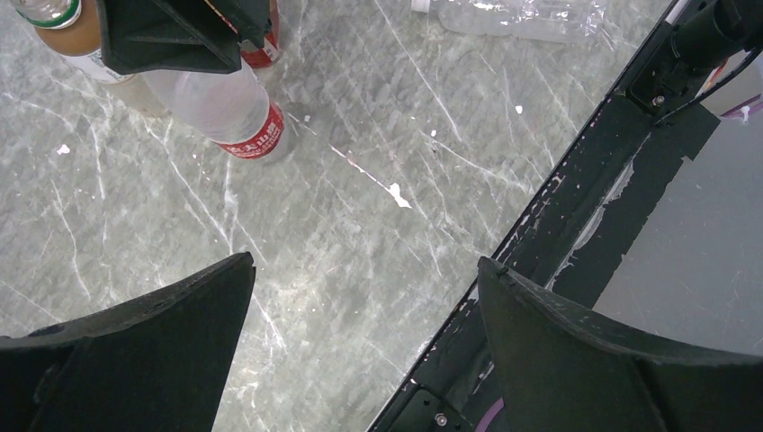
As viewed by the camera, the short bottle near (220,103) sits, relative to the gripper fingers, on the left.
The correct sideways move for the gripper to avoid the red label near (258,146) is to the right.
